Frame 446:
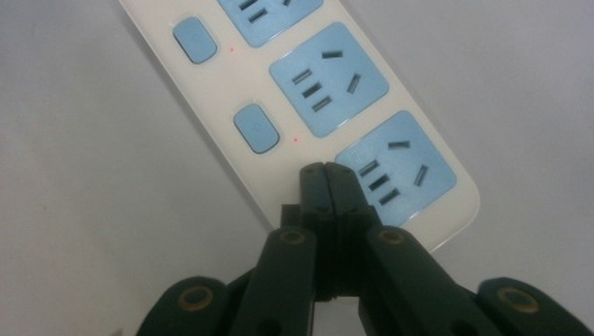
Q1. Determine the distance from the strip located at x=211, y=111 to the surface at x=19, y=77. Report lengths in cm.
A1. 11 cm

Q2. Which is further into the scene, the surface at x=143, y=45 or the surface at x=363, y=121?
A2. The surface at x=143, y=45

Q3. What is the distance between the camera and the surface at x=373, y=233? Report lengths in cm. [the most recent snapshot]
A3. 7 cm

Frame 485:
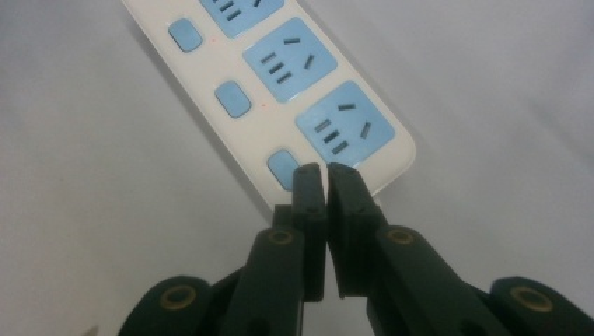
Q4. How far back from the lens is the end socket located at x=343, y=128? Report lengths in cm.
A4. 14 cm

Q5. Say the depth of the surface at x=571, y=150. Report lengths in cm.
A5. 17 cm

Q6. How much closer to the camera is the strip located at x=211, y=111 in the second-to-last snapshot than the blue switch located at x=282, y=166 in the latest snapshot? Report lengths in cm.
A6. 2 cm

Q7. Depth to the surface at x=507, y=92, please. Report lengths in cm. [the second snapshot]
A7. 17 cm

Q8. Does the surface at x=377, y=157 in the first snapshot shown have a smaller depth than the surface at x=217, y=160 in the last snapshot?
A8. Yep

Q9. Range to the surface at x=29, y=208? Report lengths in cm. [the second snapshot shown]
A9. 16 cm

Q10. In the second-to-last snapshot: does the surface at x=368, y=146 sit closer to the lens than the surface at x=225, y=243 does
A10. Yep

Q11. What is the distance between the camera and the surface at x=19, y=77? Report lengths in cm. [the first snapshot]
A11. 14 cm

